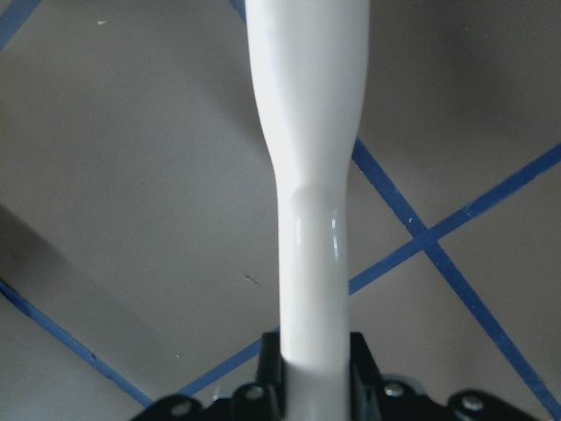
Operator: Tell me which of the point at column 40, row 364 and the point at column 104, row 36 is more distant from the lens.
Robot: The point at column 40, row 364.
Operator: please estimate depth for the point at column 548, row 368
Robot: About 27.9 cm.
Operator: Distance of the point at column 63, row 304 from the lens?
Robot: About 27.4 cm.
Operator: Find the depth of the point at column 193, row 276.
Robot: About 26.1 cm.
